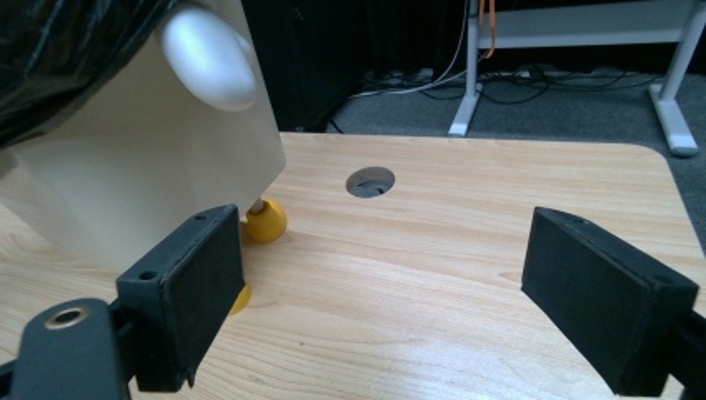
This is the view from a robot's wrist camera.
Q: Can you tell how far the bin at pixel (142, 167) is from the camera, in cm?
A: The camera is 17.8 cm from the bin at pixel (142, 167).
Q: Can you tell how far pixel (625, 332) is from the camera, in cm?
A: The camera is 6.5 cm from pixel (625, 332).
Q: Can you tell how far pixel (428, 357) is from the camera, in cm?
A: The camera is 22.1 cm from pixel (428, 357).
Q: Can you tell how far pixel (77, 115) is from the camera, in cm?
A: The camera is 15.1 cm from pixel (77, 115).
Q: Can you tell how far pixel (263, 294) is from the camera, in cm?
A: The camera is 28.3 cm from pixel (263, 294).
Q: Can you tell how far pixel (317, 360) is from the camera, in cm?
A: The camera is 23.4 cm from pixel (317, 360).
